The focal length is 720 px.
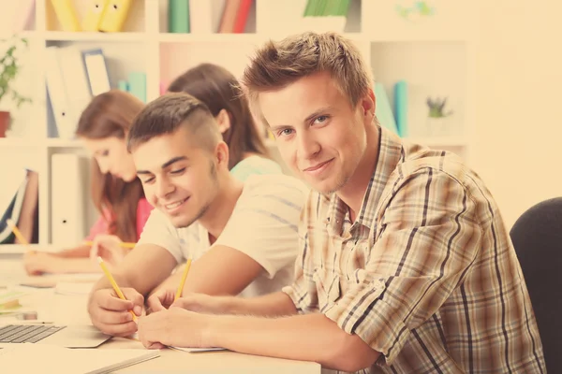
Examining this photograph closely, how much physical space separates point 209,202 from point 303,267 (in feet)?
1.24

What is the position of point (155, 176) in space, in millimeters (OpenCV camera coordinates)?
(-309, -26, 1764)

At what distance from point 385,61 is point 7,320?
2264 mm

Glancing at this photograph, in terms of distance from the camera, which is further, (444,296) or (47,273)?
(47,273)

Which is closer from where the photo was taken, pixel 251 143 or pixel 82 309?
pixel 82 309

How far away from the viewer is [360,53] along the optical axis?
1.37m

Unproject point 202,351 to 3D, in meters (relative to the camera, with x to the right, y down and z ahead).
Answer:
(-0.12, 0.25, 1.10)

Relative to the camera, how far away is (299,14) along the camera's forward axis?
3.19 m

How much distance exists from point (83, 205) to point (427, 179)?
2458mm

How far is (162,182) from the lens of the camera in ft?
5.74

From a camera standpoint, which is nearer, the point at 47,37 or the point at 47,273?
the point at 47,273

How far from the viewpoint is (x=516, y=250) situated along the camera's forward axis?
52.5 inches

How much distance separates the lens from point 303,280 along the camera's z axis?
1553 mm

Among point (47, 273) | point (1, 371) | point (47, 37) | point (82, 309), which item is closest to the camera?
point (1, 371)

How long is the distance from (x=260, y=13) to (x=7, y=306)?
1.93m

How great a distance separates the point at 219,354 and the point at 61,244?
7.54 feet

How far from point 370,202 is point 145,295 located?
73 centimetres

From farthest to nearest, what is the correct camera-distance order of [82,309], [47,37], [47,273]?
[47,37], [47,273], [82,309]

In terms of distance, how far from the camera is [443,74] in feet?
10.7

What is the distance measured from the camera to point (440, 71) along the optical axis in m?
3.28

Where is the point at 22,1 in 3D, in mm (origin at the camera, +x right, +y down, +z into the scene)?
(-1171, -841, 3254)

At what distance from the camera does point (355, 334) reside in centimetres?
104

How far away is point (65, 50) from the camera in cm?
318
